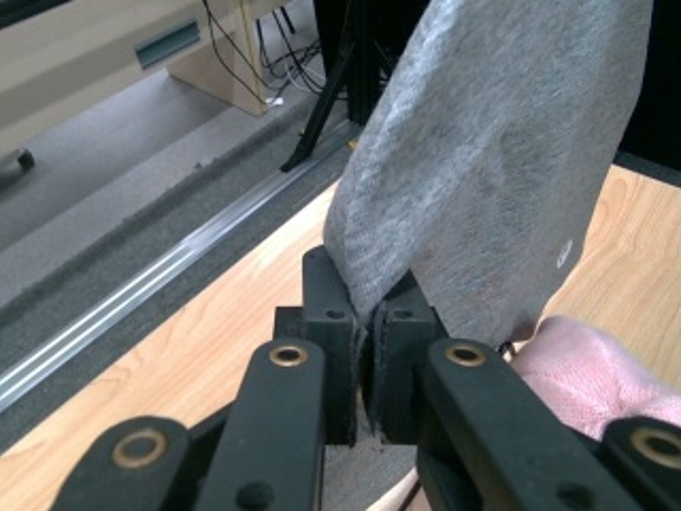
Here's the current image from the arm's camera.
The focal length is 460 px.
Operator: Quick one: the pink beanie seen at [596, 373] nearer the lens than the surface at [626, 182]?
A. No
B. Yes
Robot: B.
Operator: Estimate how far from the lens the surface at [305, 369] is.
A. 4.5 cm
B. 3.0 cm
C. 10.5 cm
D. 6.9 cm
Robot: D.
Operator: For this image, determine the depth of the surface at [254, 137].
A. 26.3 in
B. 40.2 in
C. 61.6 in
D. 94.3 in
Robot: C.
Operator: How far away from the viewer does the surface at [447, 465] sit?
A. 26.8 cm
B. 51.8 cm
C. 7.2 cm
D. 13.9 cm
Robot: C.
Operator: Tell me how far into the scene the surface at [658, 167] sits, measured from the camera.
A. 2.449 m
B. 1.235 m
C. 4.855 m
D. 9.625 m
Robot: B.
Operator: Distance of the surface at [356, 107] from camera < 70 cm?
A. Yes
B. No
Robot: B.
